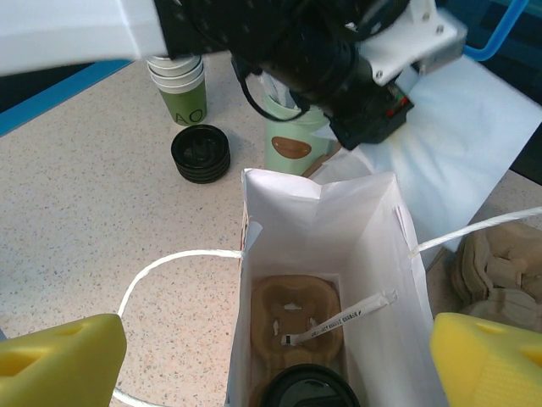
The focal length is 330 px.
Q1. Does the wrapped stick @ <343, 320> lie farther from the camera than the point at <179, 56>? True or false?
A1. true

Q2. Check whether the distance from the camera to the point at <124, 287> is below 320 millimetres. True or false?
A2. false

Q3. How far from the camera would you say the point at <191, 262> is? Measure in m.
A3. It's about 0.477 metres away.

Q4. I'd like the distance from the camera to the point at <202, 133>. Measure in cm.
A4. I'd say 54.2 centimetres.

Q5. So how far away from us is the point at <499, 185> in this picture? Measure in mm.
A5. The point at <499, 185> sits about 553 millimetres away.

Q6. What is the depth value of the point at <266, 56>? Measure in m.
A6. I'd say 0.214 metres.

